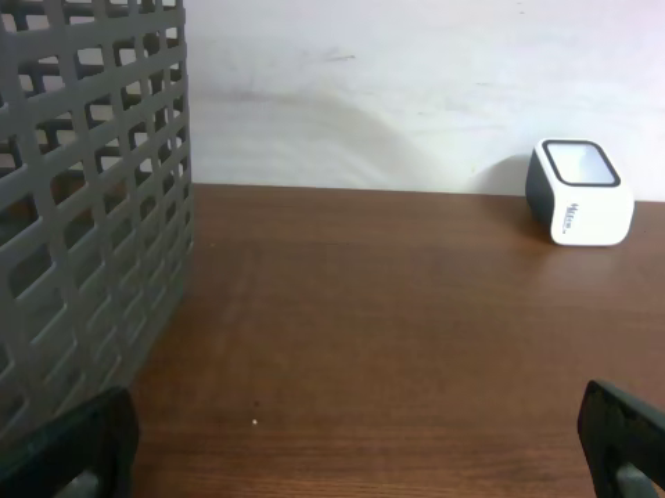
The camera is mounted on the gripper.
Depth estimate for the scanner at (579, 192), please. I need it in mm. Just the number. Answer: 465
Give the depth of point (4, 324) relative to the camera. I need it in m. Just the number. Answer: 0.170
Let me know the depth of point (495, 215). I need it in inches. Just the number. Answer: 21.9
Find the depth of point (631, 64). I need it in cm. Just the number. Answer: 51.4
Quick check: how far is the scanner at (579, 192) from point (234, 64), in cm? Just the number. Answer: 43.1
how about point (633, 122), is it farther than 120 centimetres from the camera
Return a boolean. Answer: False
